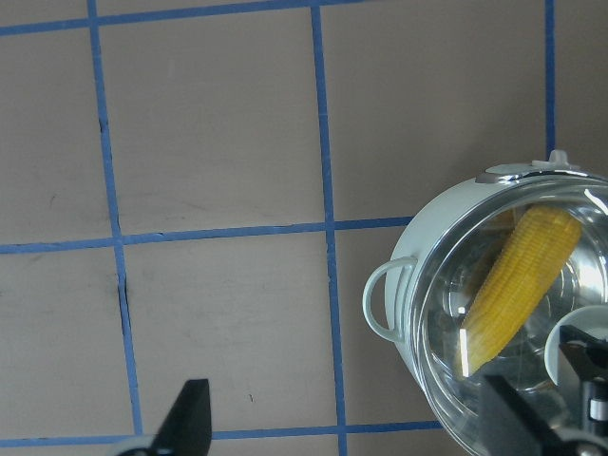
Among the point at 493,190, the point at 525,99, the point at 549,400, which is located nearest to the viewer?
the point at 493,190

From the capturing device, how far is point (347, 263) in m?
0.488

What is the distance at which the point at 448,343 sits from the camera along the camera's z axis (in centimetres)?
42.4

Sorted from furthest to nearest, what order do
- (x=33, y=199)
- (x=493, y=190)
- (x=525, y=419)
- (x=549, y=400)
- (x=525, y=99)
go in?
(x=33, y=199), (x=525, y=99), (x=549, y=400), (x=493, y=190), (x=525, y=419)

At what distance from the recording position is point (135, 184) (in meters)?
0.488

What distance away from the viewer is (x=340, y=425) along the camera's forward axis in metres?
0.509

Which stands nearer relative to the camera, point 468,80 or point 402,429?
point 468,80

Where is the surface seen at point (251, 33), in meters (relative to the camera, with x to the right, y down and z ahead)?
(-0.060, -0.205, 0.465)

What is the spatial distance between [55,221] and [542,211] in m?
0.505

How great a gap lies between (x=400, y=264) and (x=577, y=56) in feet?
1.002

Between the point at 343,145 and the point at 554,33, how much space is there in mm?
246

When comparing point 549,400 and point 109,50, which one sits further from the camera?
point 109,50

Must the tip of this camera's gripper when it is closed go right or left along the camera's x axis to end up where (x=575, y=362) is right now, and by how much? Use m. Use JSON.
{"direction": "right", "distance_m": 0.133}

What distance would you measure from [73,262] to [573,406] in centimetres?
49.1

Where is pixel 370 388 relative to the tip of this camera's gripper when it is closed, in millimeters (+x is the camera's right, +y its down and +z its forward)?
(60, 126, 342)

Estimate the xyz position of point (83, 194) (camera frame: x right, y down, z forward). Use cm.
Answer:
(-25.2, -3.7, 49.1)

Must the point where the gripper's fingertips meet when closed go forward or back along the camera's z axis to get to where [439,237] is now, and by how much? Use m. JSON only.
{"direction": "forward", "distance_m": 0.190}

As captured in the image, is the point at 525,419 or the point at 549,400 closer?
the point at 525,419

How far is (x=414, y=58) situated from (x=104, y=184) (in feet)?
1.196

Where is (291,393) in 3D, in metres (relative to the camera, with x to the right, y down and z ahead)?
(-0.020, 0.192, 0.507)

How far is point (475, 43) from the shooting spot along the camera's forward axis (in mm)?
458

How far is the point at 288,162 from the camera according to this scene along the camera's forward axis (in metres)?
0.479

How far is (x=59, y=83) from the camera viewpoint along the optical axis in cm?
47.8

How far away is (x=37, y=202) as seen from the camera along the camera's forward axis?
494 mm

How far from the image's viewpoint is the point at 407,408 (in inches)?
19.82

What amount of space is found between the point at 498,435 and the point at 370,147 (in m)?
0.374

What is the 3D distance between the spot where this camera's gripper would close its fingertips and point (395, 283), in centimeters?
25.1
